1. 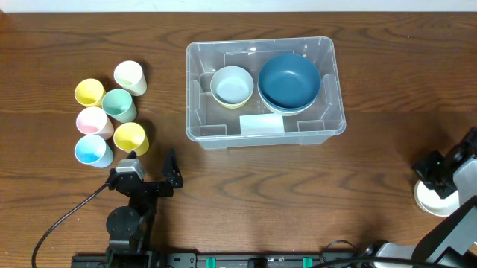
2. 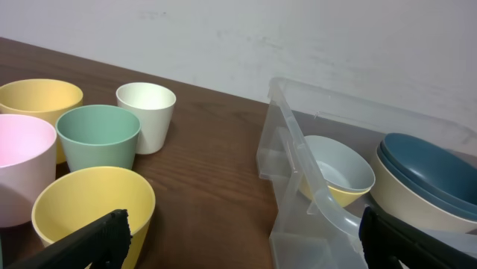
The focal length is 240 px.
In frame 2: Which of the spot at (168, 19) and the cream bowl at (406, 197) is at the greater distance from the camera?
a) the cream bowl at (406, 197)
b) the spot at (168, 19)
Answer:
b)
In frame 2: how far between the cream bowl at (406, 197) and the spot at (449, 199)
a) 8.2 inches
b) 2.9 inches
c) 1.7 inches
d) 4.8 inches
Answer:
c)
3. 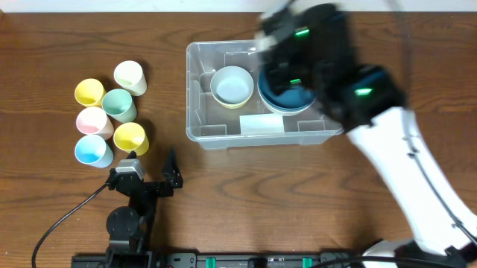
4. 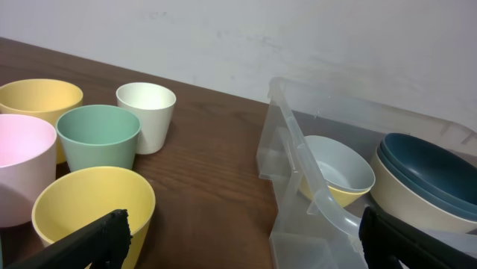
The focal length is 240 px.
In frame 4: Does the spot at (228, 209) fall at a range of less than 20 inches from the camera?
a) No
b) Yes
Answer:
b)
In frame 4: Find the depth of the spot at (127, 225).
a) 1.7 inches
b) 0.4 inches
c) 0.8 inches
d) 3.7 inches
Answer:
d)
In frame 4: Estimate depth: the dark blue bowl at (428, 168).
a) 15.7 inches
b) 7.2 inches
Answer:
a)
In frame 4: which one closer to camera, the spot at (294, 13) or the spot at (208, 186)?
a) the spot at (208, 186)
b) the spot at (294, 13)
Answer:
a)
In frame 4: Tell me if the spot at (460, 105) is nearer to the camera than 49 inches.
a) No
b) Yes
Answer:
b)
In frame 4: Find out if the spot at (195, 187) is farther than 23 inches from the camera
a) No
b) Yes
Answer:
a)
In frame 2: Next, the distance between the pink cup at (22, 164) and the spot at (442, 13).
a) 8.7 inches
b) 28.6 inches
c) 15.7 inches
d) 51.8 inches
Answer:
b)
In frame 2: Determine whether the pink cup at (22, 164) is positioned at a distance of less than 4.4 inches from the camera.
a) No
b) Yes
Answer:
a)
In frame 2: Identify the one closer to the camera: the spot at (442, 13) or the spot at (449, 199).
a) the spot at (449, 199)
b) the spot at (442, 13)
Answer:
a)
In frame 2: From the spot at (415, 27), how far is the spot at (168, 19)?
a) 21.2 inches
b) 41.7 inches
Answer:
a)
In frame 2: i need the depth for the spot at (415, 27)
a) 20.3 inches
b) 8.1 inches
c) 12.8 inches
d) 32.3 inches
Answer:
a)
